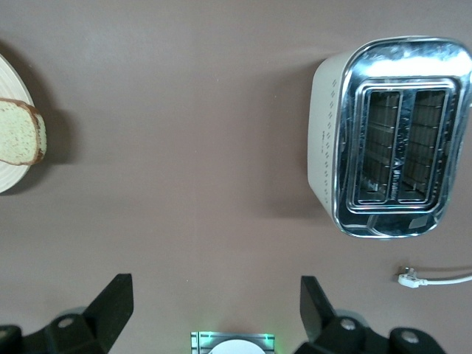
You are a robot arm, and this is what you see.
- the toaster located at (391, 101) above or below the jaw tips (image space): Above.
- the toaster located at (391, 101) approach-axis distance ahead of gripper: 20.2 centimeters.
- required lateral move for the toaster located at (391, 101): Right.
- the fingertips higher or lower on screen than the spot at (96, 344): Higher.
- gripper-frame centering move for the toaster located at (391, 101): 20.3 centimeters to the right and 13.2 centimeters up.
